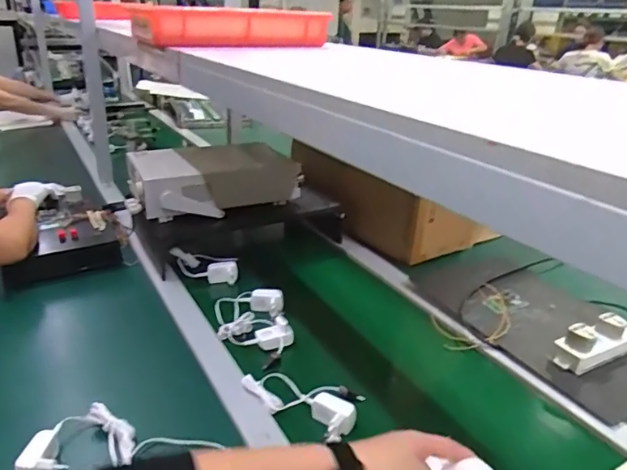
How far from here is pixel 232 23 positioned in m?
0.87

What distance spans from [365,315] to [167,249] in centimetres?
49.3

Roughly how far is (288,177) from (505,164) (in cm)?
84.0

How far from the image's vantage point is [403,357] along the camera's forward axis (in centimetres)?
123.8

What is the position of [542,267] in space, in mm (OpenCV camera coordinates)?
(518, 74, 1173)

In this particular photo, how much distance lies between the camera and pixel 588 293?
1127 mm

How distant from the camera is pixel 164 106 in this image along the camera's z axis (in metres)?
2.50

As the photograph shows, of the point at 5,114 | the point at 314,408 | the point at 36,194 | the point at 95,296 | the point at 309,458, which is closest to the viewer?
the point at 309,458

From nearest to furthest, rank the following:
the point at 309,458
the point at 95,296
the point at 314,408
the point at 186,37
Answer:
the point at 309,458
the point at 314,408
the point at 186,37
the point at 95,296

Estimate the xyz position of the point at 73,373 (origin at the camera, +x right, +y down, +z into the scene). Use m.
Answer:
(-0.509, 0.294, 1.040)

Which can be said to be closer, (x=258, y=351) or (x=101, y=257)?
(x=258, y=351)

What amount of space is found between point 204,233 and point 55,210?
36.7 cm

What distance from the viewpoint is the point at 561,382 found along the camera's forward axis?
2.692 feet

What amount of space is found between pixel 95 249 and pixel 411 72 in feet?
2.30

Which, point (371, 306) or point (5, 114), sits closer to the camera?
point (371, 306)

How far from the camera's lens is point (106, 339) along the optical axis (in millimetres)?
1041

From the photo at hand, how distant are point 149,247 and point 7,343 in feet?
1.11

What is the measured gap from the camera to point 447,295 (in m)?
1.10

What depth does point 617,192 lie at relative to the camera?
0.25 meters

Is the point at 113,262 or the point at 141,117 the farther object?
the point at 141,117

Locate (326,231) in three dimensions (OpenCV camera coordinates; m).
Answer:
(0.031, -0.009, 1.218)

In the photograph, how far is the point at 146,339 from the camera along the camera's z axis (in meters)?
1.07

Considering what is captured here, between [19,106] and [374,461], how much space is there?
2.13 metres
